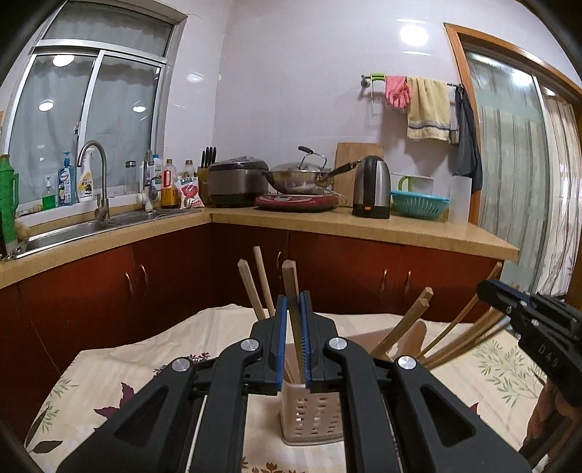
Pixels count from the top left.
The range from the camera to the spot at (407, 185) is 87 centimeters.
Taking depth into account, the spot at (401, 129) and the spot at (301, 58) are 79 centimeters apart.
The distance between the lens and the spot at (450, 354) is 18 centimeters.
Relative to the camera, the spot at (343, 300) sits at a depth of 70 centimeters.
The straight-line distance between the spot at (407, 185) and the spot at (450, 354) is 85 centimeters.
